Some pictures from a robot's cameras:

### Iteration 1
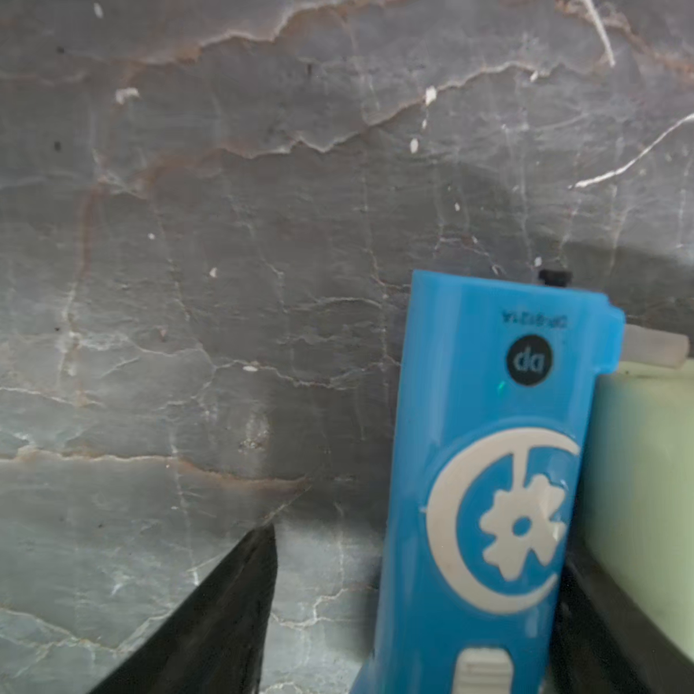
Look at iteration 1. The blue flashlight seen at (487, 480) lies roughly 1.8 inches from the fingertips.

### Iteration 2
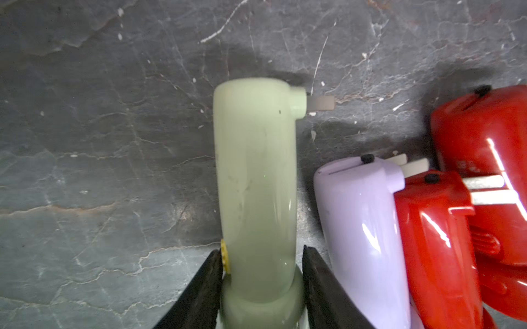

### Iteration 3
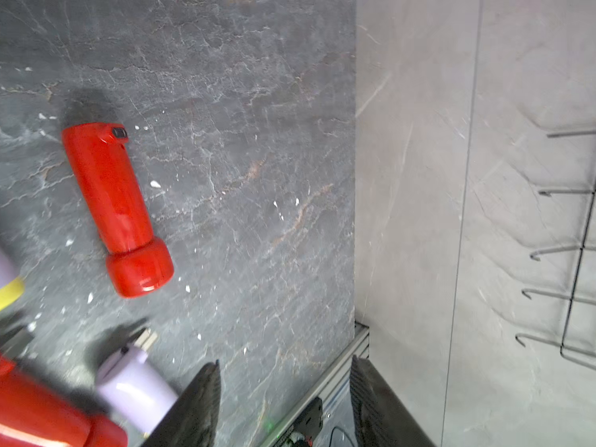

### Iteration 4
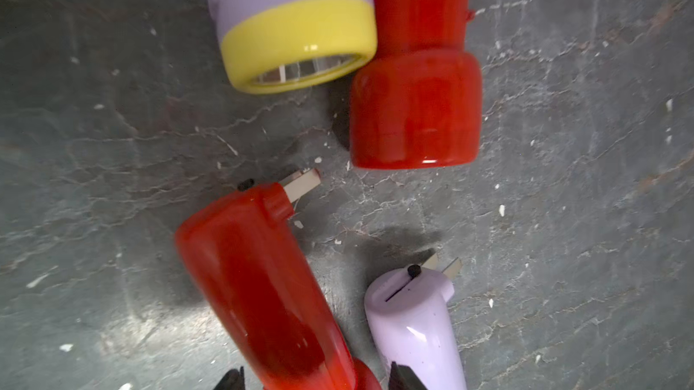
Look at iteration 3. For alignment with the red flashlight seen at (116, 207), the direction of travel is left.

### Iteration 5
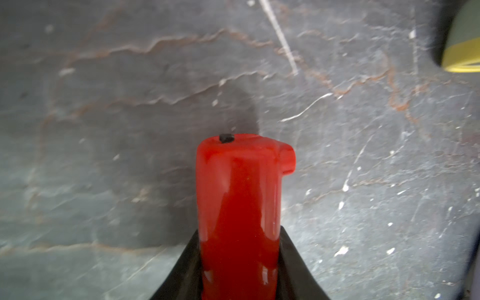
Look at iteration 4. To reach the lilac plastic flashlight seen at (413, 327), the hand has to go right.

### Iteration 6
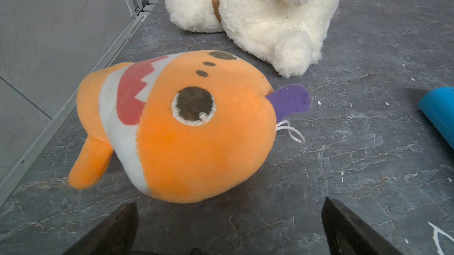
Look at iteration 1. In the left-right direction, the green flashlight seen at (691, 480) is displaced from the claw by 1.9 inches to the right.
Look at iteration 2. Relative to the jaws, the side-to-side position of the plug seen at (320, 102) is 1.2 inches to the right.
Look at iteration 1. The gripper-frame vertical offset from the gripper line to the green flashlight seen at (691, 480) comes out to 1.5 inches up.
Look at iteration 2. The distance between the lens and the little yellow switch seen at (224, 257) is 2.7 inches.
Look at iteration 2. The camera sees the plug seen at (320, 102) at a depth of 4.0 inches.
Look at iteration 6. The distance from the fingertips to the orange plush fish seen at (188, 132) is 1.7 inches.
